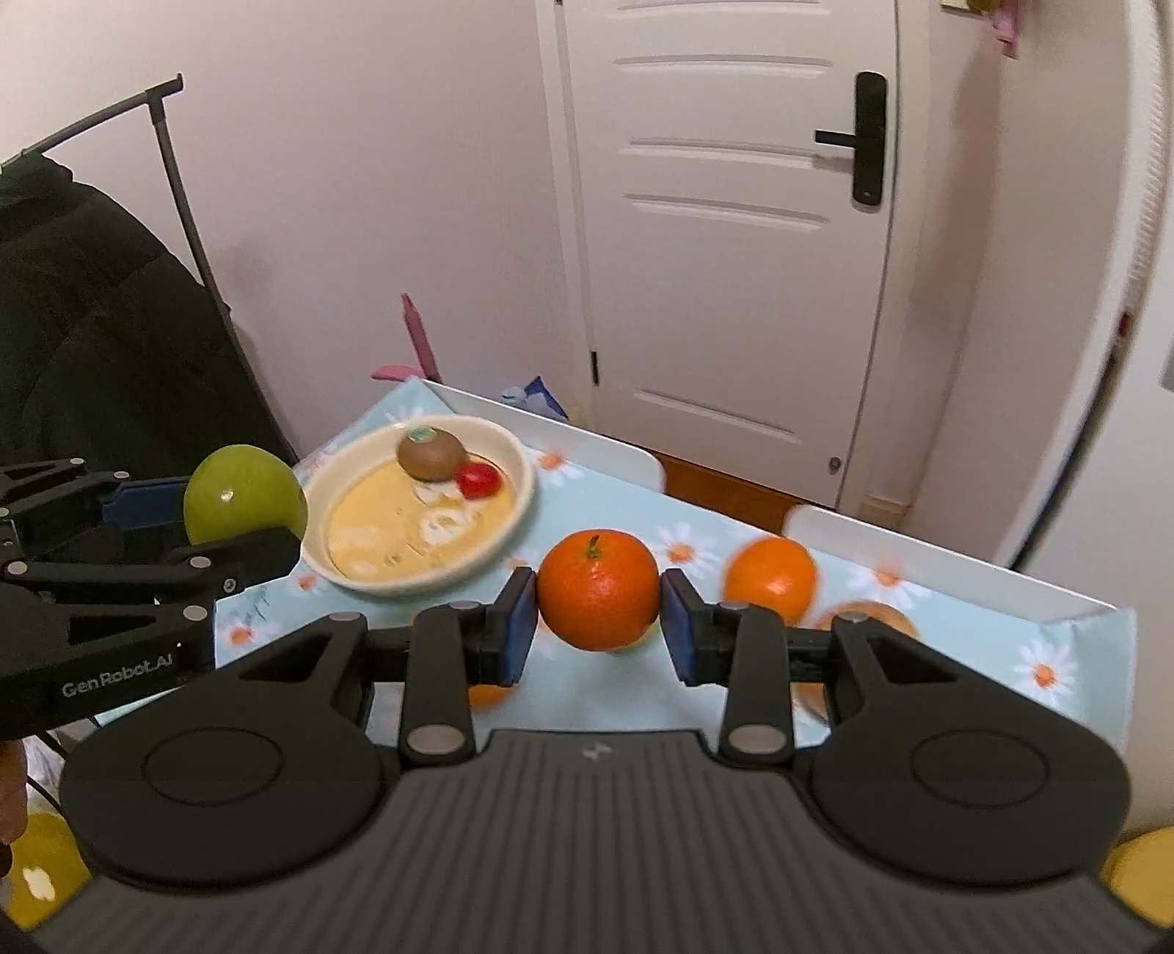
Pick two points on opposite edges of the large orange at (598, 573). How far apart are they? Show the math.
Real size ≈ 3.1 cm
Edges: (598, 530), (598, 650)
Size in pixels = 650 - 530 = 120 px
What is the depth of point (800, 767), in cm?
5.3
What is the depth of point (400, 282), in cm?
100.9
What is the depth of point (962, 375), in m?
0.856
